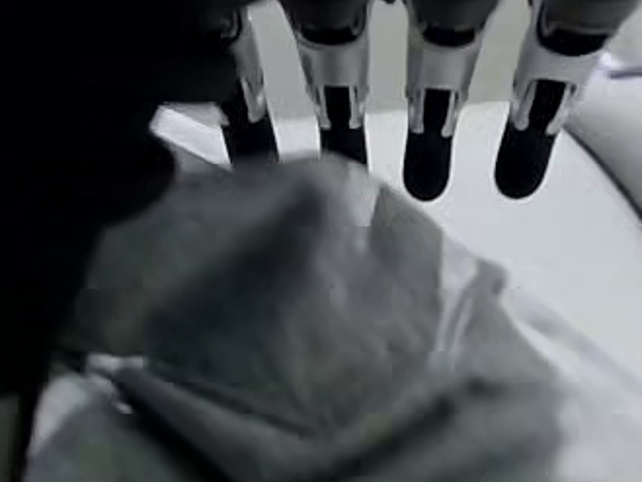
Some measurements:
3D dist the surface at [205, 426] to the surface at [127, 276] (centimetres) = 3.8
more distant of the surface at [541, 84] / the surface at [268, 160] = surface at [268, 160]
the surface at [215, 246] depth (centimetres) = 14.7
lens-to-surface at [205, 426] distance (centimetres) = 13.4
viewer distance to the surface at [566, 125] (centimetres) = 84.1
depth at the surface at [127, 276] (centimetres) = 14.2
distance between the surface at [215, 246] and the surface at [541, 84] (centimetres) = 8.2
